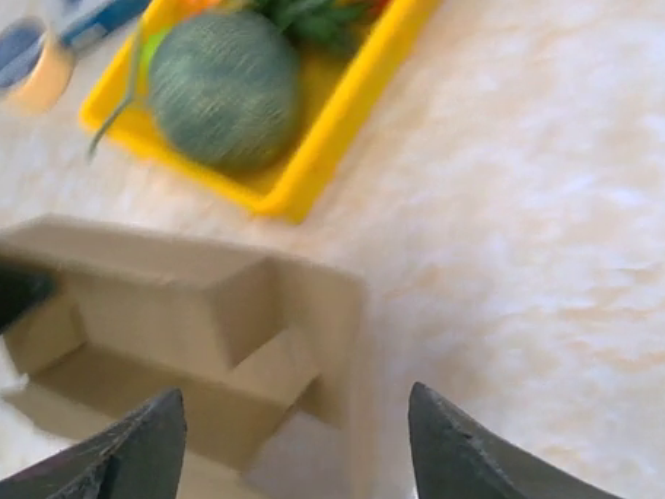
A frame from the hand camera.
If the image were flipped only top to bottom, which side of the melon at (222, 75) would the tape roll at (25, 66) be on, right or left?

left

If one sentence says the melon at (222, 75) is not left of centre and another says the melon at (222, 75) is not right of centre, which sentence is correct, the second or the first?

the second

